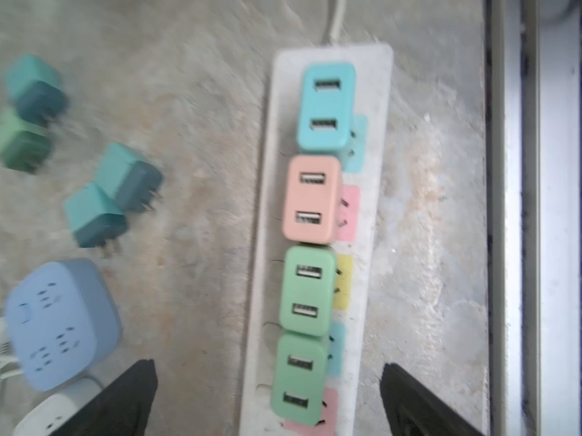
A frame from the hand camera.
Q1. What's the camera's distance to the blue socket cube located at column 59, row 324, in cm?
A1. approx. 19.6 cm

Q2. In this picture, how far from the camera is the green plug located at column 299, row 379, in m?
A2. approx. 0.119 m

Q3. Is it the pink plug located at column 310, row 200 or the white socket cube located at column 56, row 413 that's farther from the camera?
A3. the white socket cube

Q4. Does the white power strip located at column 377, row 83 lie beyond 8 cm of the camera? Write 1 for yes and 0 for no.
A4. 1

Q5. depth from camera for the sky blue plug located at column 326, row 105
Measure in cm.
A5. approx. 12.4 cm

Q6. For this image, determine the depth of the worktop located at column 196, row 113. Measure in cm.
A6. approx. 21.8 cm

